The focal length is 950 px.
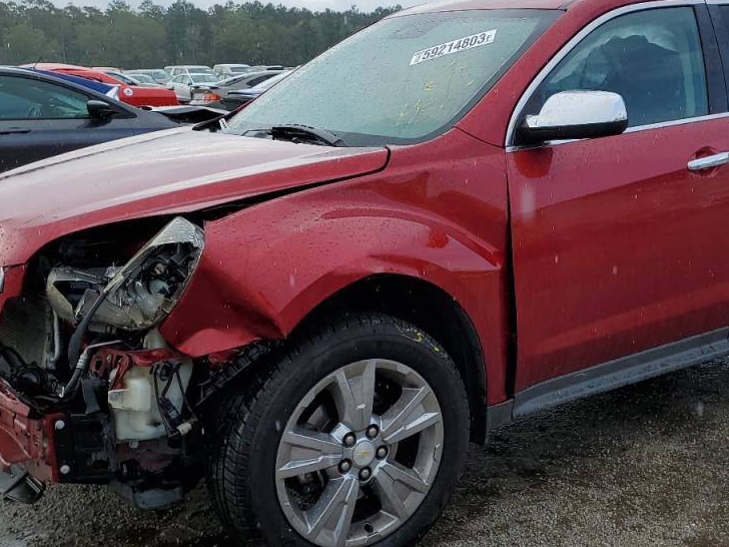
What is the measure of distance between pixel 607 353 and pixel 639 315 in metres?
0.19

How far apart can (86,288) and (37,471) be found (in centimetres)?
51

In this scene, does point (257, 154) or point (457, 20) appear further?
point (457, 20)

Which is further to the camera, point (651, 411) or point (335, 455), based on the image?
point (651, 411)

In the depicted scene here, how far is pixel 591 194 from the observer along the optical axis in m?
3.16

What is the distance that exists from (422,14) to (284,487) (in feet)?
6.97

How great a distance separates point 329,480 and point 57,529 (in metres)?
1.09

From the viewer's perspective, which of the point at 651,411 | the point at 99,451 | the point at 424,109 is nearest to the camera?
the point at 99,451

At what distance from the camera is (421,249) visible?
2.85 metres

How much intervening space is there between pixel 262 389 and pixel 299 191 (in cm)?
57

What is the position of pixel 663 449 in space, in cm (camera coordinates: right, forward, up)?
(120, 372, -71)

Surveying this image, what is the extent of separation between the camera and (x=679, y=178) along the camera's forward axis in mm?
3365

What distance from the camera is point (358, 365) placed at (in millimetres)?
2757

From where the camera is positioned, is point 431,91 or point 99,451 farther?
point 431,91

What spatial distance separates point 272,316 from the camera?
8.44 ft

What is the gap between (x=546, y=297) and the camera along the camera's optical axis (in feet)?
10.2

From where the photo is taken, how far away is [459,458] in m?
2.98

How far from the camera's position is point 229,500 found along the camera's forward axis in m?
2.65

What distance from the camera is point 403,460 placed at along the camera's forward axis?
2.98 meters

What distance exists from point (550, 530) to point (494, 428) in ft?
1.27

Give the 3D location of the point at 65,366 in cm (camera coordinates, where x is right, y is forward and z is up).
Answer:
(-83, 275, -26)

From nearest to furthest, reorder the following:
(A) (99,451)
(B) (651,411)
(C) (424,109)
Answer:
(A) (99,451)
(C) (424,109)
(B) (651,411)

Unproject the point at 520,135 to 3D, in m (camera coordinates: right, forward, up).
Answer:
(0.51, 3.07, 0.45)
